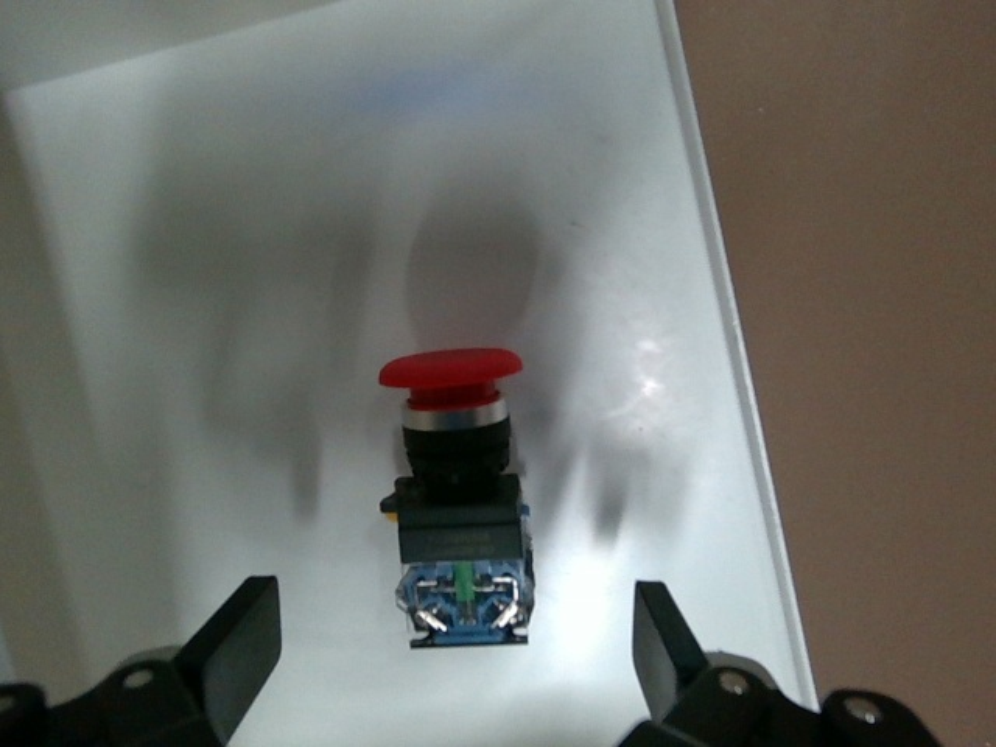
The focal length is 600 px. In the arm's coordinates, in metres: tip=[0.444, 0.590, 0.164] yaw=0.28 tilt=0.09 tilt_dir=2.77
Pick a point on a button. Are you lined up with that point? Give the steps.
Button: at (455, 484)
Where the gripper would land: (462, 595)
Error right in the picture ~ 0.000 m
Error up in the picture ~ 0.031 m
Picture right, in the arm's axes = (cos(yaw), sin(yaw)) = (cos(0.28), sin(0.28)) = (0.961, 0.276)
Picture up, in the arm's axes = (-sin(yaw), cos(yaw)) = (-0.276, 0.961)
Move = error right * picture right + error up * picture up = 0.000 * (0.961, 0.276) + 0.031 * (-0.276, 0.961) = (-0.009, 0.030) m
New position = tip + move = (0.444, 0.590) + (-0.009, 0.030) = (0.435, 0.620) m
Length of the move = sqrt((-0.009)**2 + 0.030**2) = 0.031 m
Lined up (within 0.02 m)? 0.031 >= 0.02, so no
